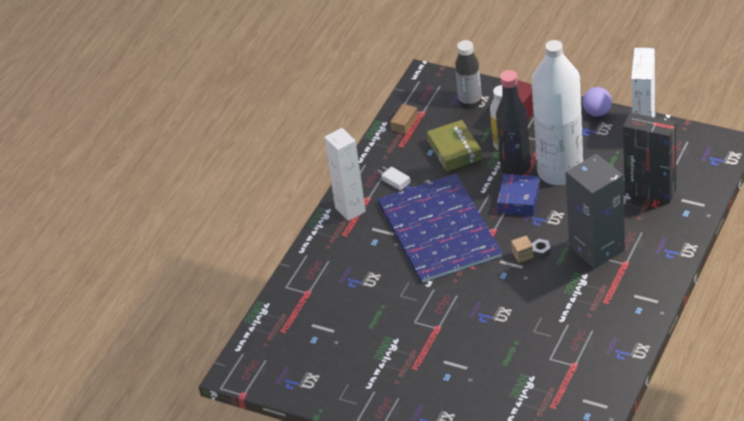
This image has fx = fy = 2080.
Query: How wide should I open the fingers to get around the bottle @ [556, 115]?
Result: about 0.09 m
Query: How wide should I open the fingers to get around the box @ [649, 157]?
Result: about 0.10 m
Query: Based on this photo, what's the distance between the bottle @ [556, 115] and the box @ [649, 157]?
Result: about 0.19 m
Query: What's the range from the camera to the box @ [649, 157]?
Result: about 3.85 m
